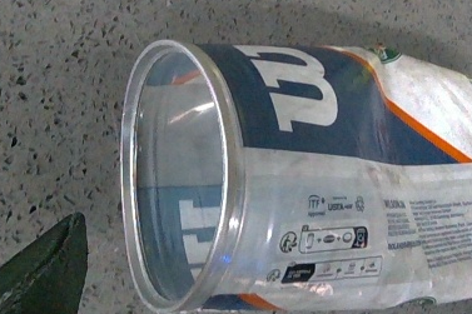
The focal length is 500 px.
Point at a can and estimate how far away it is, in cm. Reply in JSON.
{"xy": [298, 178], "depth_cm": 12.9}
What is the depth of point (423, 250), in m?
0.157
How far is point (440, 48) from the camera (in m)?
0.272
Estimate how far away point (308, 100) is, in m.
0.141
